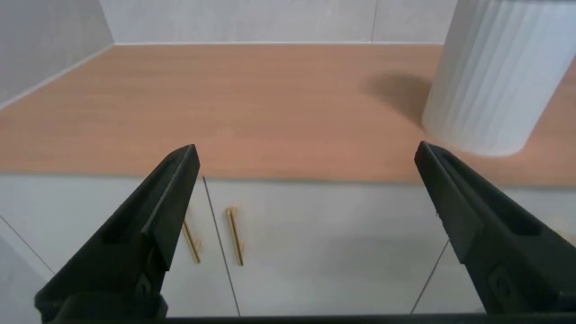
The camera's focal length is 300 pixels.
Operator: Judge whether the holder at (494,76) lies more than 0.23 metres away from the camera. Return a boolean.
Robot: true
Operator: At what distance from the camera does the spot at pixel (561,25) appear?
Robot: 0.300 metres
Operator: What is the Euclidean distance between the holder at (494,76) and the spot at pixel (146,37)?
Robot: 0.911 metres
Operator: How far does the spot at pixel (349,237) lie from the point of view of this shot?
Robot: 0.492 metres
